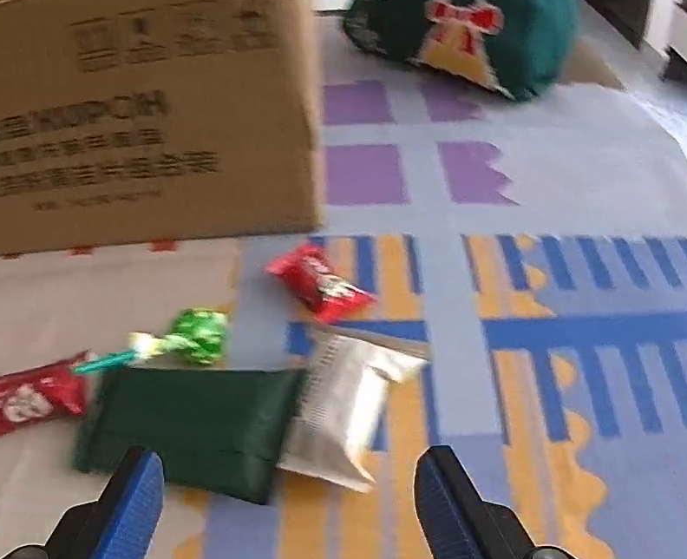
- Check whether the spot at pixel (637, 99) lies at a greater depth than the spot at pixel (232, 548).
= yes
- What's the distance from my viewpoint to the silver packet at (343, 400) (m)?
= 0.182
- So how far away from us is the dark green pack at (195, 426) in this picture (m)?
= 0.183
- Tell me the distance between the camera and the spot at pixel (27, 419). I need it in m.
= 0.196
